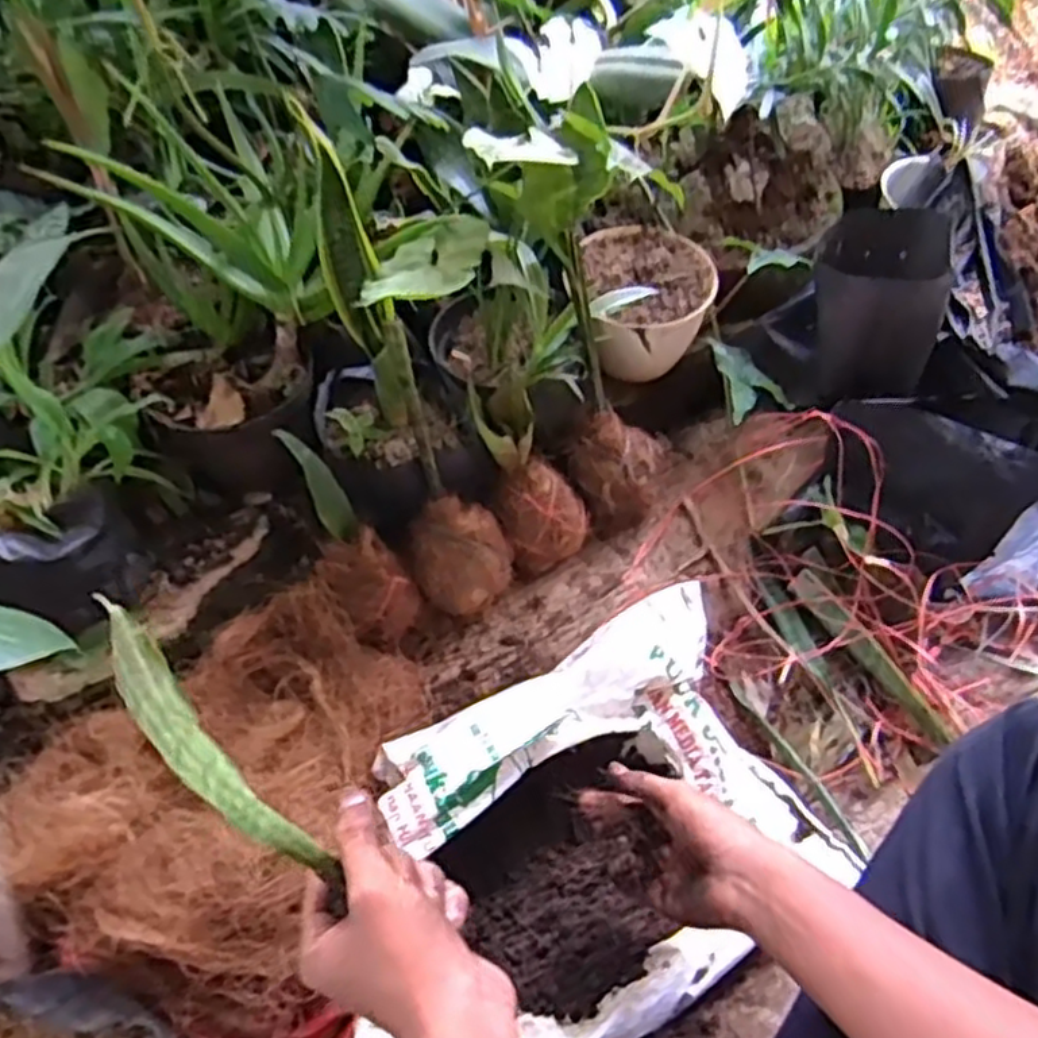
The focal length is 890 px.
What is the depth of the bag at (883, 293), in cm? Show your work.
Opposite edges: (882, 209), (882, 398)
Actual span ≈ 19.7 cm
Span in the image = 398 − 209 = 189 px
Depth = focal length × actual span / span in the image = 890 × 19.7 / 189 = 92.8 cm
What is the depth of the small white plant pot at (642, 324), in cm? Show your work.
Opposite edges: (641, 225), (641, 384)
Actual span ≈ 16.2 cm
Span in the image = 384 − 225 = 159 px
Depth = focal length × actual span / span in the image = 890 × 16.2 / 159 = 90.7 cm
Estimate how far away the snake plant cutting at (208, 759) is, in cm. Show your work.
Opposite edges: (99, 599), (345, 898)
Actual span ≈ 17.1 cm
Span in the image = √((345 − 99)² + (898 − 599)²) = 387 px
Depth = focal length × actual span / span in the image = 890 × 17.1 / 387 = 39.3 cm
